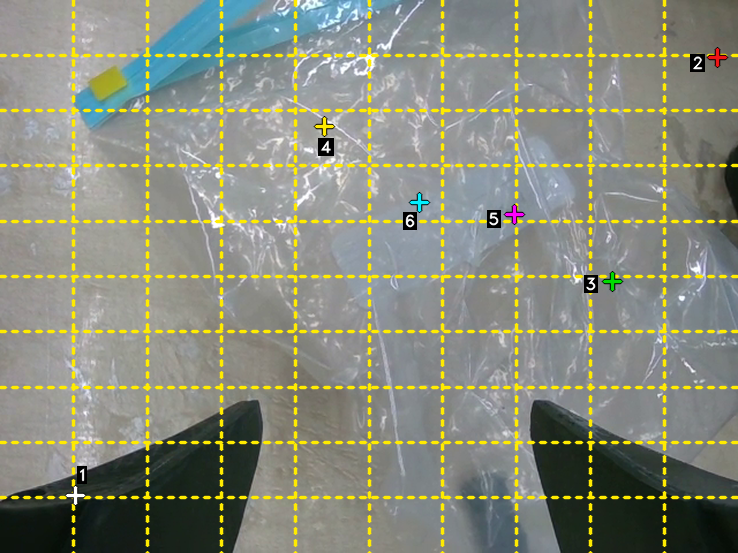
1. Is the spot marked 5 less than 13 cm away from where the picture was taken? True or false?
false
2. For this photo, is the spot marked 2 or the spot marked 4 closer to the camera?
spot marked 4
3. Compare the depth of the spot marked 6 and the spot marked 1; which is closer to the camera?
spot marked 1
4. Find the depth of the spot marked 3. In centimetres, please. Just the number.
26.7
